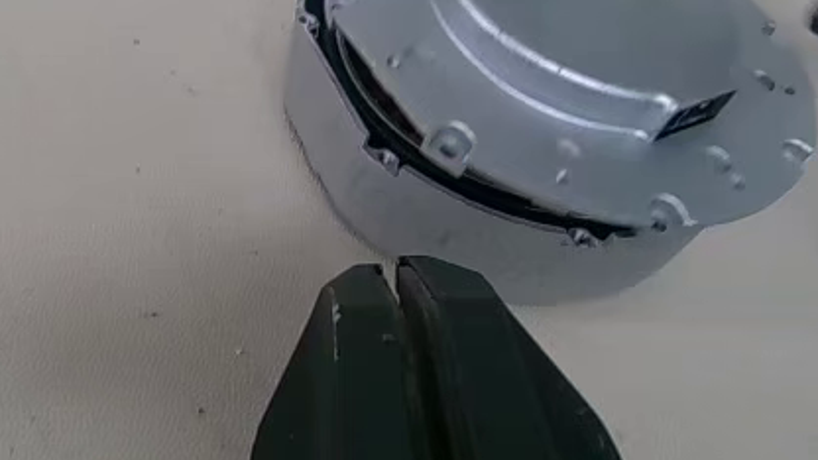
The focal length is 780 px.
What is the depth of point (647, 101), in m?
0.118
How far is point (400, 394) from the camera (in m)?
0.068
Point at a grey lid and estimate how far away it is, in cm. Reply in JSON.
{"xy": [571, 46], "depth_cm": 12.1}
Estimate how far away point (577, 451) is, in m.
0.064
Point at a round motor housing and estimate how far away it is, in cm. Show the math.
Location: (354, 144)
Endpoints: (297, 2), (789, 190)
Apparent size = √((789 - 297)² + (190 - 2)²) = 527 px
Real size ≈ 8.7 cm
Depth = focal length · real size / apparent size = 780 · 8.7 / 527 = 12.9 cm
